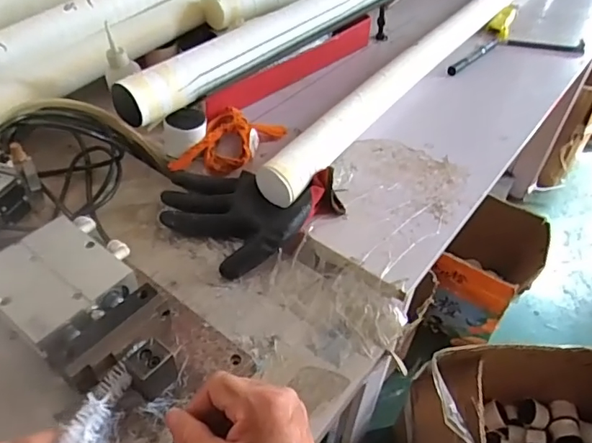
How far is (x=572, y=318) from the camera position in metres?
1.339

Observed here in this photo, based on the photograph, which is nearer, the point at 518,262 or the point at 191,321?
the point at 191,321

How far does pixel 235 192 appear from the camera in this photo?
0.563 metres

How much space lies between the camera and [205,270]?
1.732 feet

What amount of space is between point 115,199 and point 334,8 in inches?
15.19

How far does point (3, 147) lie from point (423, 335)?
104.0 cm

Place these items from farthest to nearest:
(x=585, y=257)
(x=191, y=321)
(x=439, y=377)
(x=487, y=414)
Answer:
(x=585, y=257)
(x=487, y=414)
(x=439, y=377)
(x=191, y=321)

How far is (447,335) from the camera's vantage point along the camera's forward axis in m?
1.236

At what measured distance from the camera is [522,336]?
50.95 inches

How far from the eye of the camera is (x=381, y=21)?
0.864m

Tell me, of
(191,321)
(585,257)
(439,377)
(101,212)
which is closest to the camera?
(191,321)

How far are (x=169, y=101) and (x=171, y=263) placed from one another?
17.1cm

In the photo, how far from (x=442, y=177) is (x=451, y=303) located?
638 millimetres

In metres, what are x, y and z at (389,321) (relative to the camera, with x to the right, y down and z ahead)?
(0.089, 0.095, 0.481)

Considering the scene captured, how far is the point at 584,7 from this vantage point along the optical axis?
1.322m

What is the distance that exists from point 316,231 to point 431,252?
0.124m

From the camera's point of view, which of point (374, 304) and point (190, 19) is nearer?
point (374, 304)

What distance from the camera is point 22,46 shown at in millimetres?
605

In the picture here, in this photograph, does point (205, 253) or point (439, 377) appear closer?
point (205, 253)

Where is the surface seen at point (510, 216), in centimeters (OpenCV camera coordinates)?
(54.9, -1.4, 128.0)

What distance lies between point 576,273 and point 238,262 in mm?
1283

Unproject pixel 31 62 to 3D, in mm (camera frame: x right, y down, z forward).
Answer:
(-320, -193, 610)

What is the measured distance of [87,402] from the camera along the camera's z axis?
0.379m
